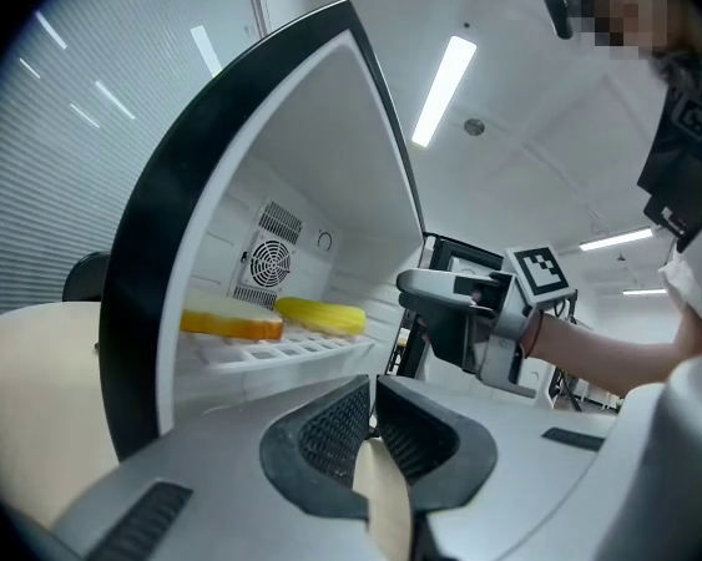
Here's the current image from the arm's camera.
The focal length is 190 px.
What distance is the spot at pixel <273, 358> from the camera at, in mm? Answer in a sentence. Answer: The spot at pixel <273, 358> lies at roughly 162 mm from the camera.
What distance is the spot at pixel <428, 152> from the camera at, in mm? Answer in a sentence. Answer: The spot at pixel <428, 152> lies at roughly 2478 mm from the camera.
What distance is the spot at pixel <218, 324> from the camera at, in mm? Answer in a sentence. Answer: The spot at pixel <218, 324> lies at roughly 158 mm from the camera.
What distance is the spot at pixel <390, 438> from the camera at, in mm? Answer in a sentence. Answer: The spot at pixel <390, 438> lies at roughly 85 mm from the camera.
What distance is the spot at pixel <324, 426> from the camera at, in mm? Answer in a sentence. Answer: The spot at pixel <324, 426> lies at roughly 69 mm from the camera.
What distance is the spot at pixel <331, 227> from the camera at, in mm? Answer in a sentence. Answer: The spot at pixel <331, 227> lies at roughly 421 mm from the camera.
